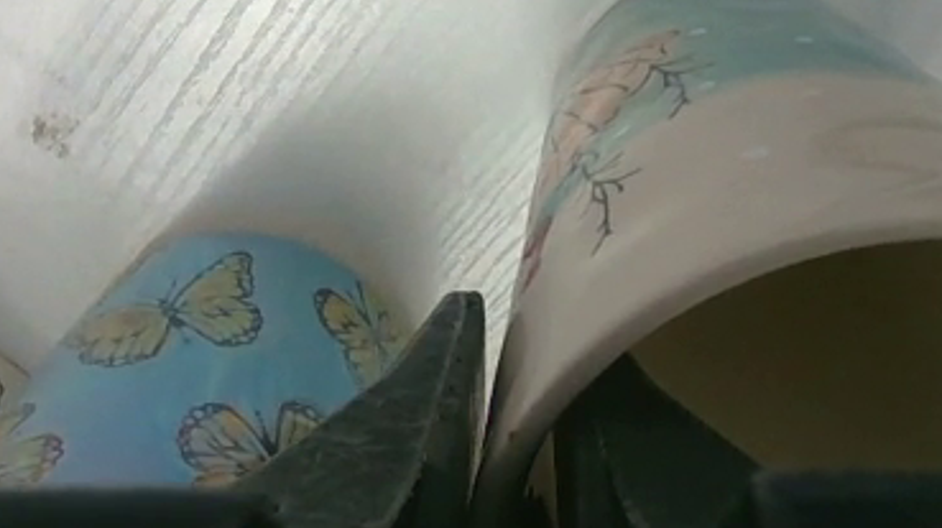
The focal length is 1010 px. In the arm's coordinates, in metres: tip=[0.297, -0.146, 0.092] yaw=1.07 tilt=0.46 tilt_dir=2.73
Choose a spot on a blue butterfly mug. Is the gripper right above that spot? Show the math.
Blue butterfly mug: at (213, 350)
Where the gripper would land: (518, 319)
Error right in the image ≈ -0.062 m
Error up in the image ≈ -0.030 m
Image right, in the arm's axes = (cos(yaw), sin(yaw)) = (cos(1.07), sin(1.07)) = (0.480, 0.877)
Image up, in the arm's axes = (-sin(yaw), cos(yaw)) = (-0.877, 0.480)
Move = error right · image right + error up · image up = -0.062 · (0.480, 0.877) + (-0.030) · (-0.877, 0.480) = (-0.003, -0.069) m
New position = tip + move = (0.297, -0.146) + (-0.003, -0.069) = (0.294, -0.215) m
Length of the move = √((-0.003)² + (-0.069)²) = 0.069 m
Lined up (within 0.02 m)? 0.069 ≥ 0.02, so no
